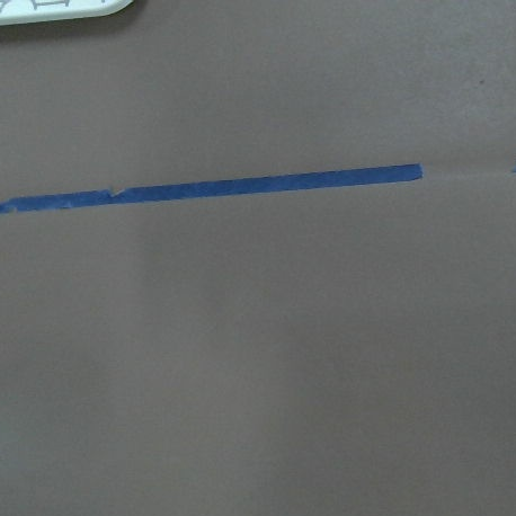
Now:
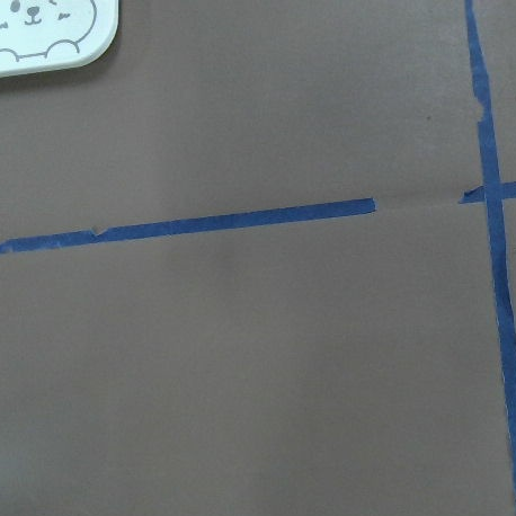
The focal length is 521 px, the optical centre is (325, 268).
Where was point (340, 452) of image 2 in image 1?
[377, 438]
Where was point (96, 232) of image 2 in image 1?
[112, 192]
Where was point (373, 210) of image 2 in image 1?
[419, 176]
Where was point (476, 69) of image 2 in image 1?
out of view
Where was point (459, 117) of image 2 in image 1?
[514, 82]
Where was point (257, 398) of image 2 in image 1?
[286, 377]
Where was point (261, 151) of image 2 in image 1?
[299, 111]
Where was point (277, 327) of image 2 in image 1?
[311, 299]
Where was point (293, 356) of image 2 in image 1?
[327, 332]
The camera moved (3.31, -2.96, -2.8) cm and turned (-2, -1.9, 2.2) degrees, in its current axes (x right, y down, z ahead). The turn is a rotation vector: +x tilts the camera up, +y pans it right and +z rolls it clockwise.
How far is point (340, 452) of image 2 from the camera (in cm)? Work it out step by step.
Same point in image 1: (377, 438)
Lens distortion: small
Corrected for the turn = (377, 438) rotated by (2, 1.9, -2.2) degrees = (400, 416)
Shift in x = 400 − 340 = 60 px
Pixels from centre = 400 − 325 = 75 px
Depth = (focal length × move right − pixels from centre × move ahead) / shift = (521 × 3.31 − 75 × (-2.8)) / 60 = (1724.51 − (-210)) / 60 = 1934.51 / 60 = 32.2 cm
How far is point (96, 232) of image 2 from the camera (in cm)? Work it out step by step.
Same point in image 1: (112, 192)
Lens distortion: small
Corrected for the turn = (112, 192) rotated by (2, 1.9, -2.2) degrees = (128, 182)
Shift in y = 182 − 232 = -50 px
Pixels from centre = 182 − 268 = -86 px
Depth = (focal length × move down − pixels from centre × move ahead) / shift = (521 × (-2.96) − (-86) × (-2.8)) / (-50) = (-1542.16 − 240.8) / (-50) = -1782.96 / (-50) = 35.7 cm
